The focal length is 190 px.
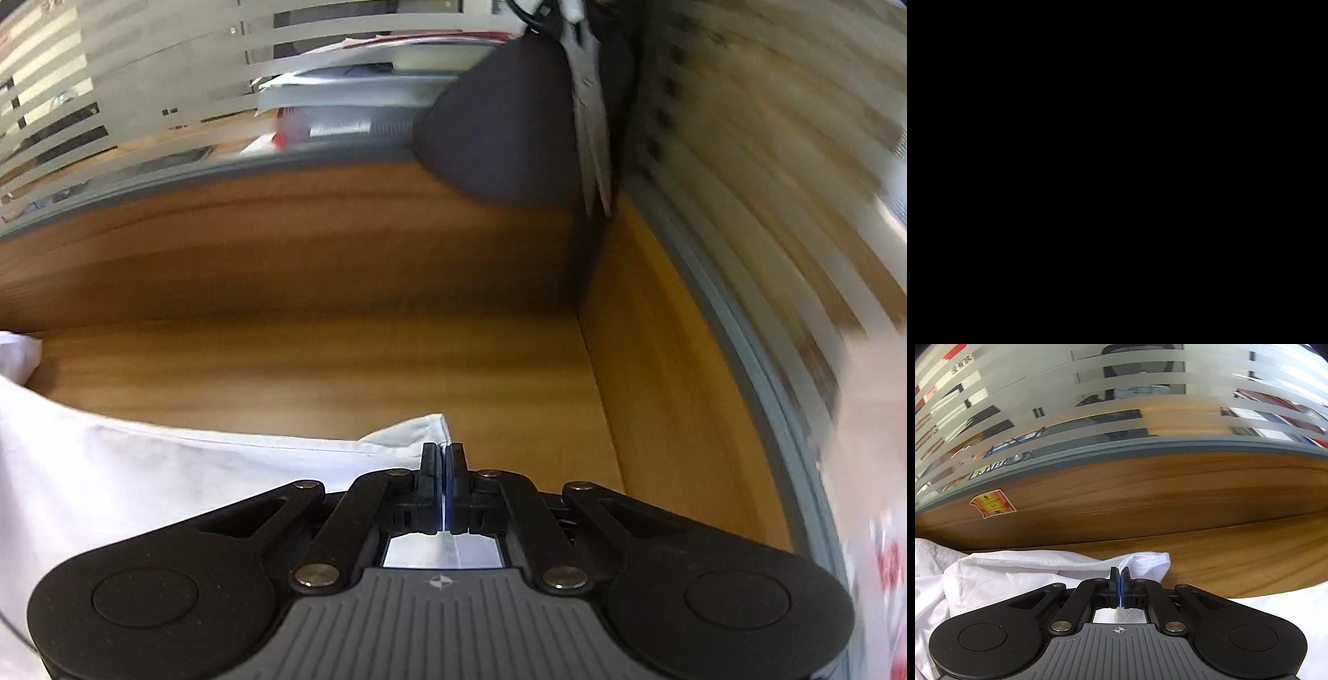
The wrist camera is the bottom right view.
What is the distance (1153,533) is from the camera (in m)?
0.256

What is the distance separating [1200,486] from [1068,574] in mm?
172

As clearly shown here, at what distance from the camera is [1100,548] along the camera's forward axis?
260 mm

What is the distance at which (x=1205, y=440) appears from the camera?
161 mm

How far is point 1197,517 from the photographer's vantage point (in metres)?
0.232

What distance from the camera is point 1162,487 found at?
19.6 centimetres

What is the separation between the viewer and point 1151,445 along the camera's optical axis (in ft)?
0.536

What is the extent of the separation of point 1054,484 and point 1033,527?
83 millimetres

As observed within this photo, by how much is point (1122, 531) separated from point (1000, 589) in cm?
17.6

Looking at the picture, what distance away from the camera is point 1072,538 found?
0.260 meters

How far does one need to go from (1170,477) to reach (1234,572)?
0.144 metres

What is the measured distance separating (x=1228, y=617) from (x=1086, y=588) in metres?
0.067

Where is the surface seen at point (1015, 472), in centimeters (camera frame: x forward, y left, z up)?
(17.3, 10.6, 5.2)

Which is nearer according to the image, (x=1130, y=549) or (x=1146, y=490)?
(x=1146, y=490)

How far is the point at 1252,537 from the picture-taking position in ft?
0.757

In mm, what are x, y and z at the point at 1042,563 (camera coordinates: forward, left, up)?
(198, 85, -43)

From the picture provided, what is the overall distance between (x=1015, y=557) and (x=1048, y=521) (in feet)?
0.204

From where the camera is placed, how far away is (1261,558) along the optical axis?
0.687 ft

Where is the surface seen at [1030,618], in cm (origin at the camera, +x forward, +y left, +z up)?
(6.2, 3.4, -3.5)

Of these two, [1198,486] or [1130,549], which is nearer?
[1198,486]
